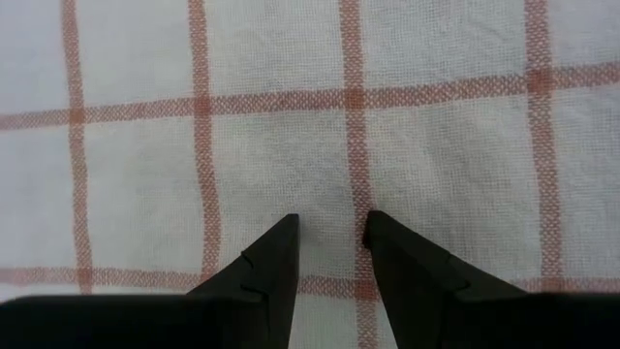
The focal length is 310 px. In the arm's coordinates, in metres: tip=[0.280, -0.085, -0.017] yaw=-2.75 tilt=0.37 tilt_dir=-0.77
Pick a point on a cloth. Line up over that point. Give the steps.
Cloth: at (329, 189)
Where the gripper would land: (338, 228)
Offset right in the picture ≈ -0.003 m
Offset up in the picture ≈ 0.014 m
Picture right, in the arm's axes = (cos(yaw), sin(yaw)) = (cos(-2.75), sin(-2.75)) = (-0.924, -0.382)
Picture up, in the arm's axes = (-sin(yaw), cos(yaw)) = (0.382, -0.924)
Move = offset right × picture right + offset up × picture up = -0.003 × (-0.924, -0.382) + 0.014 × (0.382, -0.924) = (0.008, -0.012) m
New position = tip + move = (0.280, -0.085) + (0.008, -0.012) = (0.288, -0.097) m
Length of the move = √(0.008² + (-0.012)²) = 0.014 m
Lined up before moving (within 0.02 m)? 0.014 < 0.02, so yes
